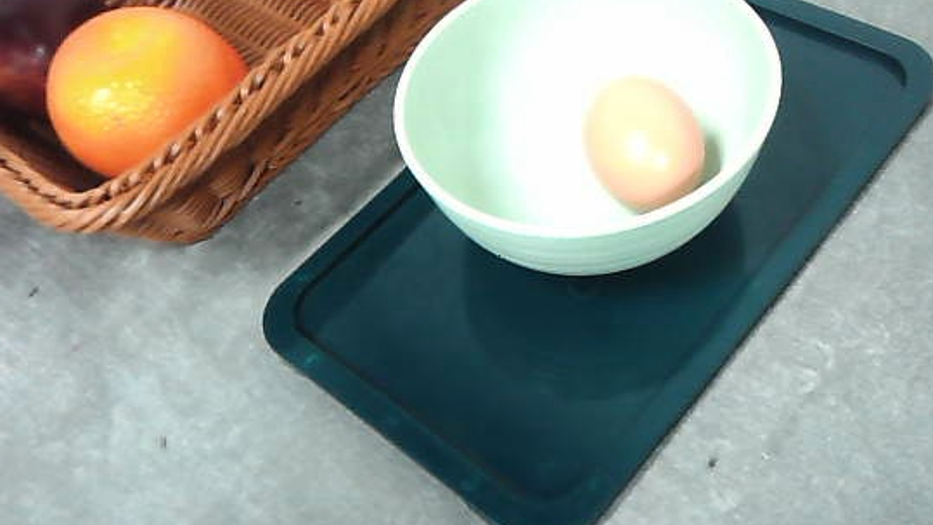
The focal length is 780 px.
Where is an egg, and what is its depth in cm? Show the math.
Pixel: (643, 136)
Edge pixels: (593, 166), (694, 115)
Size in pixels = √((694 − 593)² + (166 − 115)²) = 113 px
Real size ≈ 4.1 cm
Depth = focal length × real size / size in pixels = 780 × 4.1 / 113 = 28.3 cm
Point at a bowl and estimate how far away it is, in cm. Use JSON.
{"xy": [501, 84], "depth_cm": 31.7}
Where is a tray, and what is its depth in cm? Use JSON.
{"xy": [532, 387], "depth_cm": 28.6}
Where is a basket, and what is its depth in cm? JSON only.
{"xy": [321, 32], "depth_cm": 31.1}
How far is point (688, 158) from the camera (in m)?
0.279
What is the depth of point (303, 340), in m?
0.306
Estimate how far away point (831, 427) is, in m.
0.267
